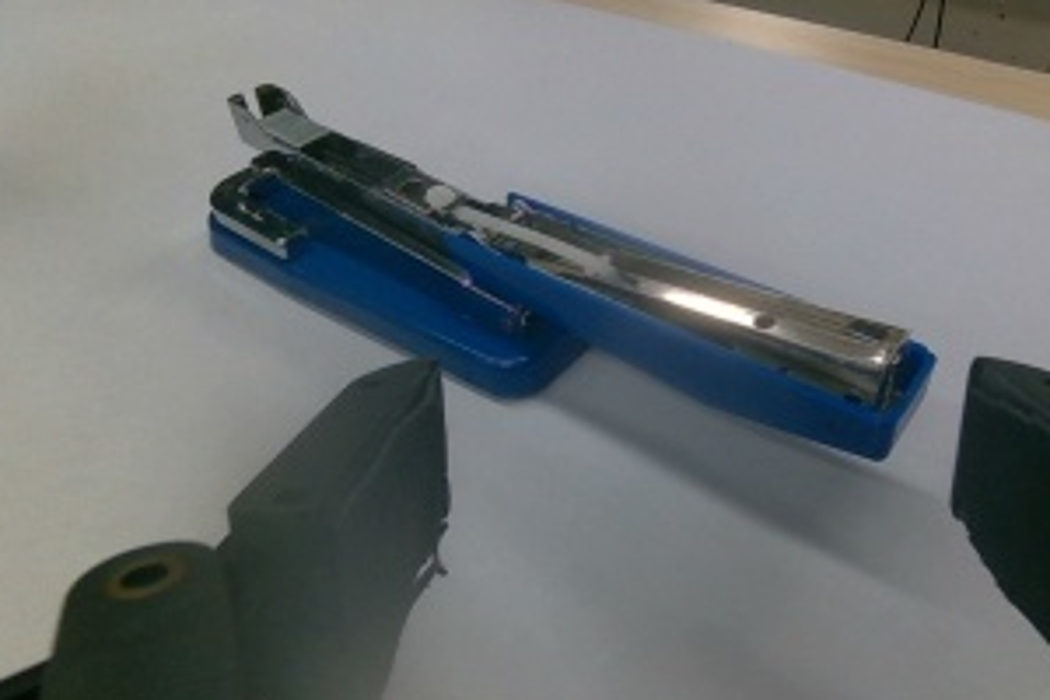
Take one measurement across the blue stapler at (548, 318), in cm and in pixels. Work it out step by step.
Actual span ≈ 4.5 cm
Edges: (520, 393), (587, 220)
Span in the image = √((587 − 520)² + (393 − 220)²) = 186 px
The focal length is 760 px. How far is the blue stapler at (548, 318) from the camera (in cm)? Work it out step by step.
Distance from the camera = focal length × actual span / span in the image = 760 × 4.5 / 186 = 18.4 cm
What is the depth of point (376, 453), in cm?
7.3
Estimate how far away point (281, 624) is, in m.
0.06
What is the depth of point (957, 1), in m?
1.26
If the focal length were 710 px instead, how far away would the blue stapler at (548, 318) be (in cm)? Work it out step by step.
Distance from the camera = focal length × actual span / span in the image = 710 × 4.5 / 186 = 17.2 cm
